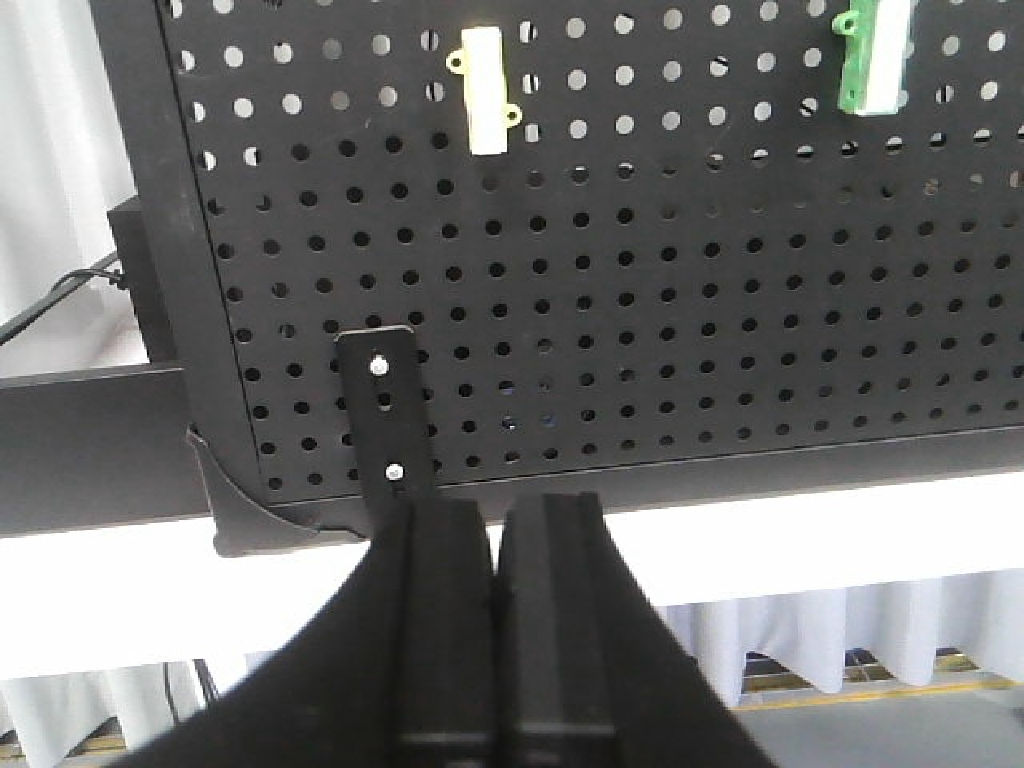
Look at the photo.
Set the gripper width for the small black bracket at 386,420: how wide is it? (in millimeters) 30 mm.
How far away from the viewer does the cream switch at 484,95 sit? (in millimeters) 254 mm.
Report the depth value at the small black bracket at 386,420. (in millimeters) 307 mm.
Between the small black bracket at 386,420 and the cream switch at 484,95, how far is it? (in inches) 5.0 in.
